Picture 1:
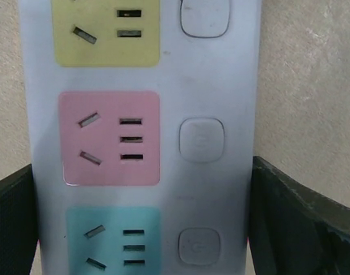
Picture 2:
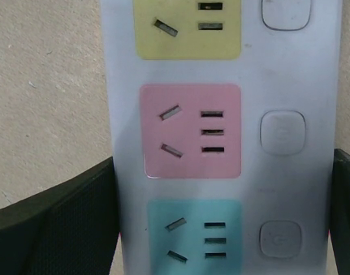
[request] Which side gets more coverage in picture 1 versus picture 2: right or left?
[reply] right
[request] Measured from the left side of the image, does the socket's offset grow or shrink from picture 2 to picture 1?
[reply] shrink
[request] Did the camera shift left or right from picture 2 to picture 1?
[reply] right
